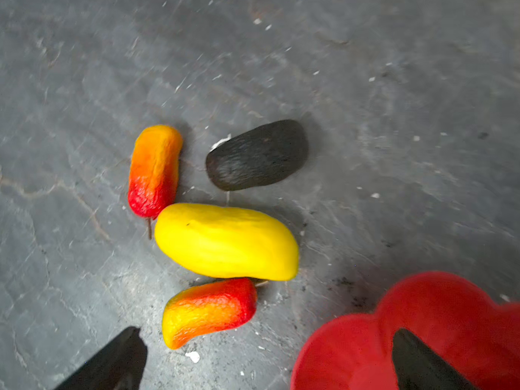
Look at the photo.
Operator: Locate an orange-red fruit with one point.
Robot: (209, 310)
